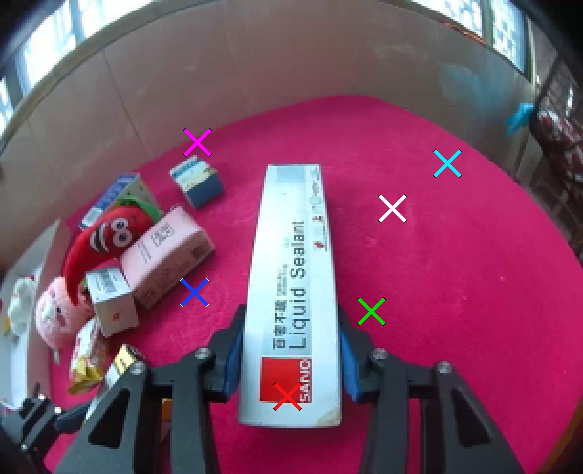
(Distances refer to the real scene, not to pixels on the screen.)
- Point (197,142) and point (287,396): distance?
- About 15.1 inches.
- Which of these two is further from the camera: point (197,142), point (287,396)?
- Point (197,142).
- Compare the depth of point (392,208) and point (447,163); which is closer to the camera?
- Point (392,208).
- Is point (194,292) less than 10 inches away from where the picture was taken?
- Yes.
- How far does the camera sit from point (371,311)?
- About 5.0 inches.
